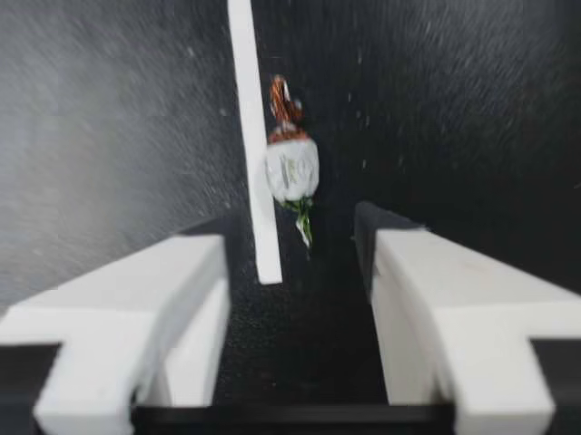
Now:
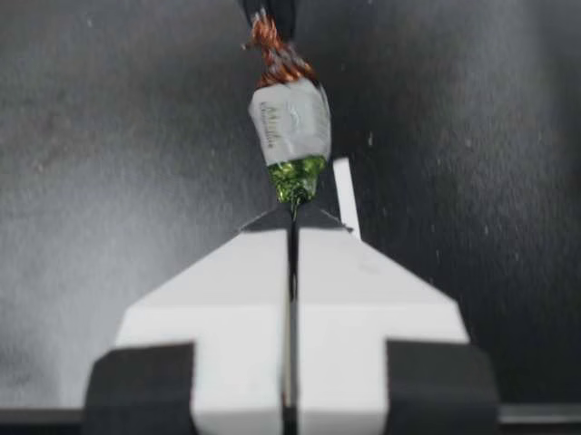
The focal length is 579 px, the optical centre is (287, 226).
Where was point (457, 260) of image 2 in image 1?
[390, 81]
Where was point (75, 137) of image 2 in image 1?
out of view
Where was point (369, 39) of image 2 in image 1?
out of view
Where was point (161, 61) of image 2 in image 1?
out of view
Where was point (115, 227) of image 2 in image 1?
out of view
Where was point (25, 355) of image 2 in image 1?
out of view
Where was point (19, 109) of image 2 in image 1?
out of view
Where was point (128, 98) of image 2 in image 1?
out of view
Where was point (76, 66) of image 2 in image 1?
out of view
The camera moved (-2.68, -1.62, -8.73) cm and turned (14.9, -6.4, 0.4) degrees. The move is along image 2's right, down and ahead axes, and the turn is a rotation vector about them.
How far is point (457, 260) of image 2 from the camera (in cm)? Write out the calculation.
Same point in image 1: (390, 81)
Lens distortion: small
Corrected for the turn = (390, 81) rotated by (-14.9, 6.4, -0.4) degrees = (454, 232)
Disparity in y = 232 − 260 = -28 px
Pixels from centre = 232 − 226 = 6 px
Depth = (focal length × move down − pixels from centre × move ahead) / disparity = (579 × (-1.62) − 6 × (-8.73)) / (-28) = (-937.98 − (-52.38)) / (-28) = -885.6 / (-28) = 31.6 cm
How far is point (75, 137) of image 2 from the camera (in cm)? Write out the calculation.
Same point in image 1: out of view, so can't triangulate
Estimated depth ≈ 38.1 cm
